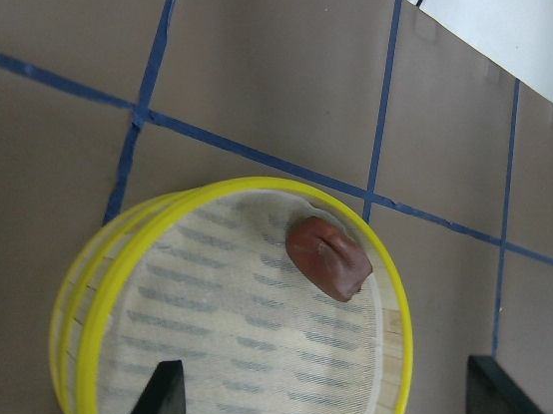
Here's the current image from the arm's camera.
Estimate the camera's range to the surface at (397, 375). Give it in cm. Roughly 33.4 centimetres from the viewpoint.
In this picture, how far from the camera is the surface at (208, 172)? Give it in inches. 15.3 inches or so.
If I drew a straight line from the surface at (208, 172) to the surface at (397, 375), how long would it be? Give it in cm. My estimate is 21.7 centimetres.
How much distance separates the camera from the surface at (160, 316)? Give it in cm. It's about 27.1 centimetres away.
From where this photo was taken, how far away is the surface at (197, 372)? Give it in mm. Its depth is about 282 millimetres.
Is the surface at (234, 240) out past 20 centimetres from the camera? yes
